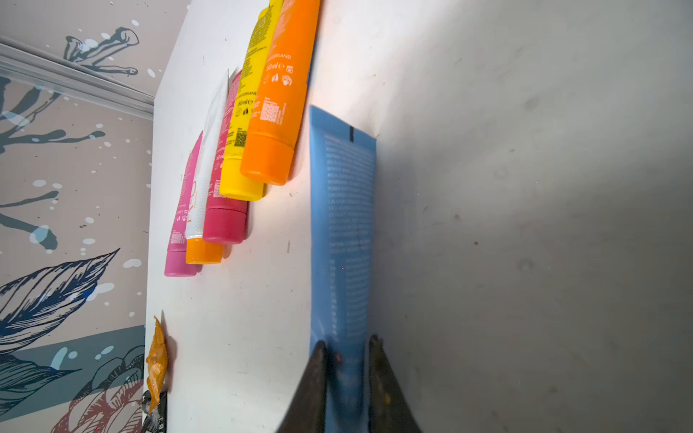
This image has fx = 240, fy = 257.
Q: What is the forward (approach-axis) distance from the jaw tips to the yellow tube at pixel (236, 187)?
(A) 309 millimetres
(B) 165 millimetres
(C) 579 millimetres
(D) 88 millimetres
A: D
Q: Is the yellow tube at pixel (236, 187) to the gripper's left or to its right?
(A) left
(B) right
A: A
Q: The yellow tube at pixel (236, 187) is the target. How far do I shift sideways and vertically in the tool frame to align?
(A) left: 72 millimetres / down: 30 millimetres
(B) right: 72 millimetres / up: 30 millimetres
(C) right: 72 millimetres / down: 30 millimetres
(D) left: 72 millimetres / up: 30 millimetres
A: D
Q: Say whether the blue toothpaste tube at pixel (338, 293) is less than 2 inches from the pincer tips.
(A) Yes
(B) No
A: A
